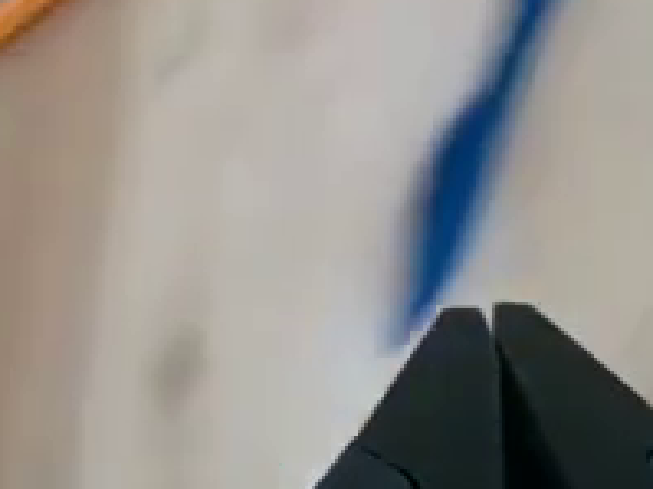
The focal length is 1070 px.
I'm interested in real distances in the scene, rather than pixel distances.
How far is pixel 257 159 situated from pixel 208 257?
27 millimetres

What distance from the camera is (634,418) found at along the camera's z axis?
79 millimetres

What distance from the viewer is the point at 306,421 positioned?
0.231 metres

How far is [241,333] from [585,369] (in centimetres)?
15.2

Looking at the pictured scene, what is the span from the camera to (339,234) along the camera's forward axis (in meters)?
0.246

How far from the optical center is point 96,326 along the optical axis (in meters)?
0.231

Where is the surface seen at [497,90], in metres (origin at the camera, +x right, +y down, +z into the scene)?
(0.042, -0.038, 0.260)

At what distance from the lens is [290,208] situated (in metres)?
0.246

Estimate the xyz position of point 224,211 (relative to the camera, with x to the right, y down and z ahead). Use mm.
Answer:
(-23, -8, 244)

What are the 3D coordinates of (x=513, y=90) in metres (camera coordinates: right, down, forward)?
(0.047, -0.039, 0.263)

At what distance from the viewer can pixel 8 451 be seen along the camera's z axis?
0.724 ft

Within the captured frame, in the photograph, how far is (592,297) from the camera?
25.0 centimetres

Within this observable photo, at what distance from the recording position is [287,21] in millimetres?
262

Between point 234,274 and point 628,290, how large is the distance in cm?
9.3

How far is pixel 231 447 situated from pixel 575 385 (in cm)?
15.1

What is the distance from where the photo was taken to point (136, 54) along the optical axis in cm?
25.4
